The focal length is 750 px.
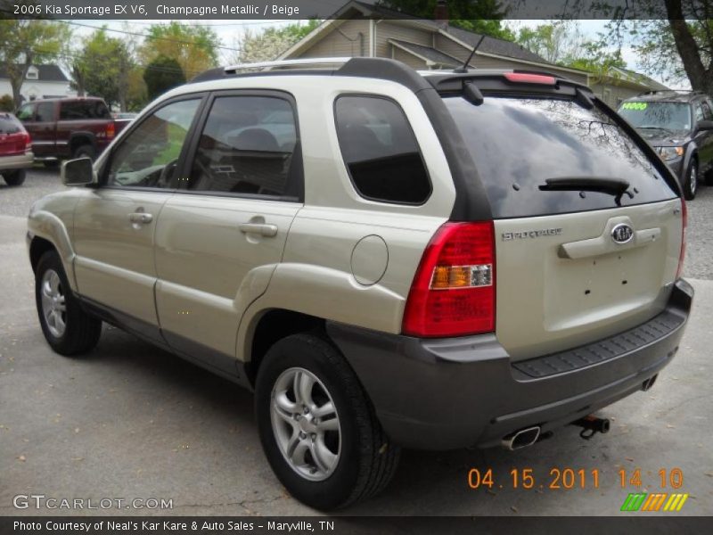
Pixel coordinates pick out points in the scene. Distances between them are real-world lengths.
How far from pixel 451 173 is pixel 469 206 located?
0.15 m

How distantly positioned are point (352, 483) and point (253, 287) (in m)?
0.97

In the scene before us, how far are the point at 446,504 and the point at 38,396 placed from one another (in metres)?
2.74

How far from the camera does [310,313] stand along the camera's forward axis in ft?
10.2

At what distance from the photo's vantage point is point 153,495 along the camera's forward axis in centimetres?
345

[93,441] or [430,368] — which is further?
[93,441]

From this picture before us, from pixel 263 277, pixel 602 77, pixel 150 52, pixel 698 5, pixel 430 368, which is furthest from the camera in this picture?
pixel 150 52

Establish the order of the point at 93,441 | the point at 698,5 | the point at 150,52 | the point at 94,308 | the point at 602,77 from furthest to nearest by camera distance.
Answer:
1. the point at 150,52
2. the point at 602,77
3. the point at 698,5
4. the point at 94,308
5. the point at 93,441

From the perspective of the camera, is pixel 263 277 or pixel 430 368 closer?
pixel 430 368

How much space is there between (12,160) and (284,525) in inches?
645

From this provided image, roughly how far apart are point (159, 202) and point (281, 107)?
1.00 m

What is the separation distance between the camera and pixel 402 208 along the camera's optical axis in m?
2.91

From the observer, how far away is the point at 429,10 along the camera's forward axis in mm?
38062

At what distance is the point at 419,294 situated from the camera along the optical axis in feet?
8.98

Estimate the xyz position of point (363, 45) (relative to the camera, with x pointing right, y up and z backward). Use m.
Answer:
(0.24, 7.86, -26.53)

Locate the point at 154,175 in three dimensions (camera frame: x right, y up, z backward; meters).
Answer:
(-1.18, 0.54, -4.40)

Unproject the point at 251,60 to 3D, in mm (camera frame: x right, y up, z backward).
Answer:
(-7097, 14042, -50844)

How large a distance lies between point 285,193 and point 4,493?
1912mm

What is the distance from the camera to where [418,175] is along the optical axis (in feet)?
9.51

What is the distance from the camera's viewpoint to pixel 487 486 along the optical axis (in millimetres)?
3539

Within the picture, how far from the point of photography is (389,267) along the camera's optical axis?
282cm

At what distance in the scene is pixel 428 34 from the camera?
29.0m

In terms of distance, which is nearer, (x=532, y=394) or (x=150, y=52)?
(x=532, y=394)
